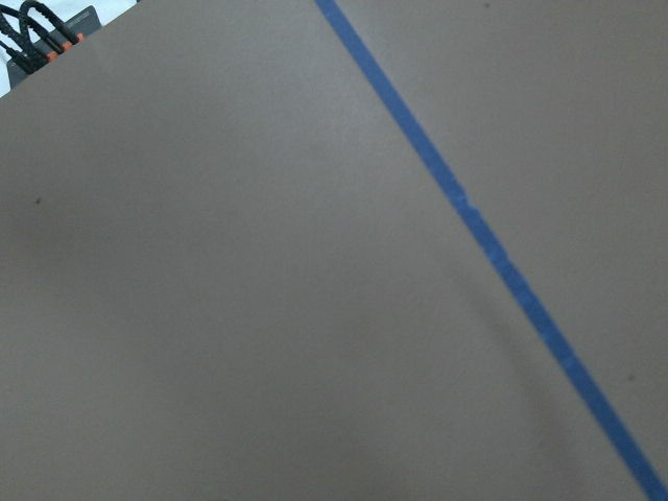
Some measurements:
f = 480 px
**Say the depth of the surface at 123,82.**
30.6 cm

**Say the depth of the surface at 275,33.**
29.7 cm

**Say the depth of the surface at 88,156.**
30.2 cm

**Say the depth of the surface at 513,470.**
24.2 cm

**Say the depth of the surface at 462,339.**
25.4 cm

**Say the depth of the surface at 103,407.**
27.3 cm

